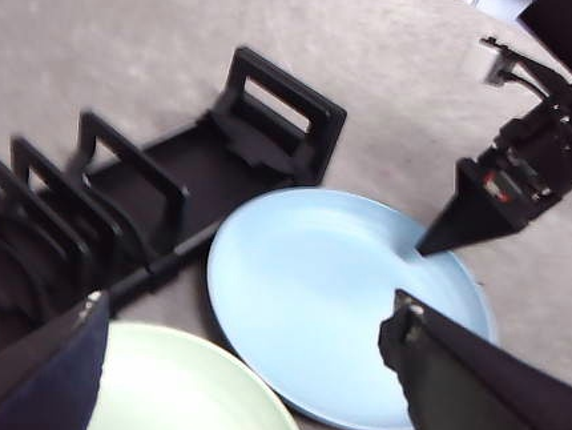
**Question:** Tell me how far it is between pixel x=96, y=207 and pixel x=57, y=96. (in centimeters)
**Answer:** 23.2 cm

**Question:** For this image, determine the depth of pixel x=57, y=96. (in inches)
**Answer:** 21.3 in

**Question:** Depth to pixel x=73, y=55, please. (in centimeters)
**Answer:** 59.0 cm

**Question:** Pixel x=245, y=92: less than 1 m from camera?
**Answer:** yes

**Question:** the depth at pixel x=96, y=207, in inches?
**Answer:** 14.0 in

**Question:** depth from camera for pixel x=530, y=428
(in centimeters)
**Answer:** 8.3 cm

